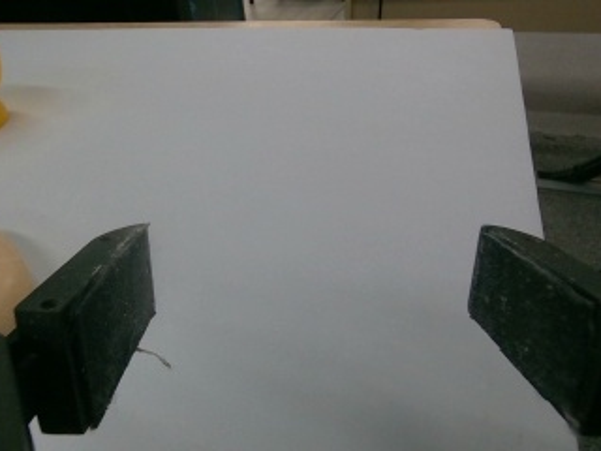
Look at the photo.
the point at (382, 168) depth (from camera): 22.5 cm.
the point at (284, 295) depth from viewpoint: 16.4 cm.
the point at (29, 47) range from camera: 48.9 cm.
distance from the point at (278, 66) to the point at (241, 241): 21.3 cm.
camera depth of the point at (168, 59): 38.9 cm.
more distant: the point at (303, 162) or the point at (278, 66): The point at (278, 66).
